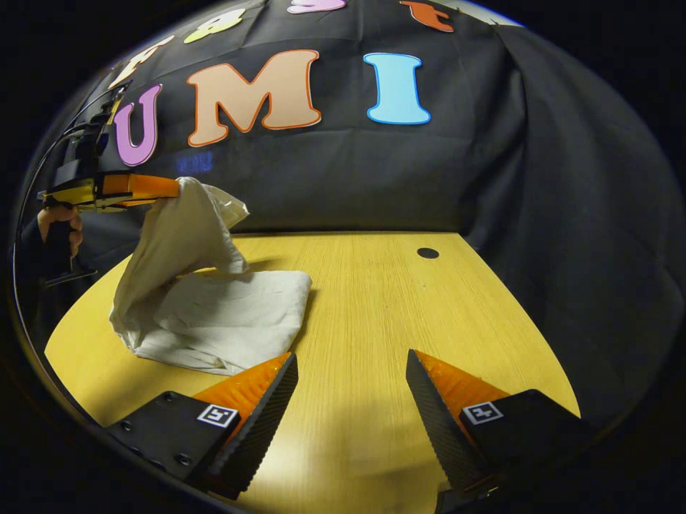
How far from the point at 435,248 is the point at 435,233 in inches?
4.29

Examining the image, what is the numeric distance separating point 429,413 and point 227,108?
0.74 meters

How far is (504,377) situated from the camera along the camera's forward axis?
22.2 centimetres

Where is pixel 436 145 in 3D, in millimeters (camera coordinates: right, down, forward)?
(237, -330, 490)

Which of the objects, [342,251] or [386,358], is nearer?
[386,358]

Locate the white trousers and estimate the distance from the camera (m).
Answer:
(214, 314), 0.324 m

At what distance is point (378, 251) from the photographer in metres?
0.57

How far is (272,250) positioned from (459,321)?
0.50m

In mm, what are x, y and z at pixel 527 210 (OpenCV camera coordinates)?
(572, -171, 527)

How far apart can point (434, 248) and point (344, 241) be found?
24.9 cm

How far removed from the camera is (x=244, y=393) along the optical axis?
0.09 metres

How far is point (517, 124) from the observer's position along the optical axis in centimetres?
40.6

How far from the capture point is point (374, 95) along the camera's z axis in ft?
1.44

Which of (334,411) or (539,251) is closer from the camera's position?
(334,411)

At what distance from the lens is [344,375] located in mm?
266

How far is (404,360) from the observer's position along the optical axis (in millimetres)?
283

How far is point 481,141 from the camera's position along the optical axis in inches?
18.10

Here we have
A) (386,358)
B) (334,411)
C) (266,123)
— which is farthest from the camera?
(266,123)

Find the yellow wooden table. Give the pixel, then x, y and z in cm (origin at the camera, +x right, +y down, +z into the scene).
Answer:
[364, 300], at (4.0, 9.0, 40.9)
